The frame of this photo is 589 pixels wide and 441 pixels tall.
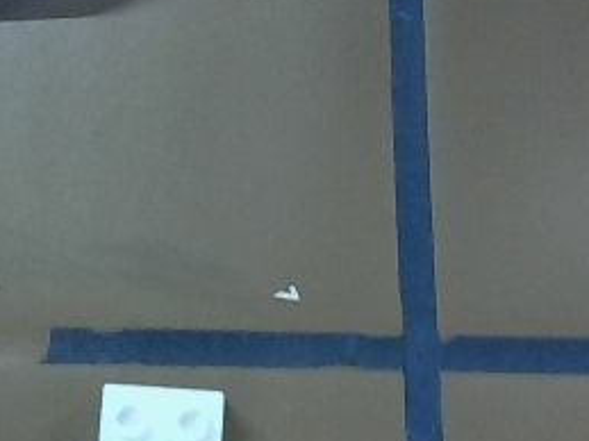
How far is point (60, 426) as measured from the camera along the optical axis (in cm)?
28.7

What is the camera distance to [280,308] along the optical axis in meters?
0.30

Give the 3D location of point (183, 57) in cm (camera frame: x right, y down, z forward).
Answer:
(-3.3, -4.8, 31.1)

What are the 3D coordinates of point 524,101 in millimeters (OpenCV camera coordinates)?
(66, -35, 313)

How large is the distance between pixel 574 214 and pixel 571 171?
0.01m

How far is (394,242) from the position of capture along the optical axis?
0.30 meters

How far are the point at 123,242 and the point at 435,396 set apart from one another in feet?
0.32

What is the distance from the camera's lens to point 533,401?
29.6 centimetres

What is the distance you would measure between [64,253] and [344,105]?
0.09m

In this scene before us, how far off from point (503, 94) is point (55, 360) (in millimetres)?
149

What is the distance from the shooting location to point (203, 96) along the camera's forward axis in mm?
308

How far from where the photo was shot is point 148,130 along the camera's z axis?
1.002 ft

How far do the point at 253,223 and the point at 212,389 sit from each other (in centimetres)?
4.8

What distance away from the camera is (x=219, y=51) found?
1.022 ft

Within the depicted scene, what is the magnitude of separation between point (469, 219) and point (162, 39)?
103 mm

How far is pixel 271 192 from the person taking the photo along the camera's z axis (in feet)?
1.00

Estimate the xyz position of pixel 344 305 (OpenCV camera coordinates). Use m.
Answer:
(0.014, 0.024, 0.298)

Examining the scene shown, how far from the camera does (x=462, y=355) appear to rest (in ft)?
0.97
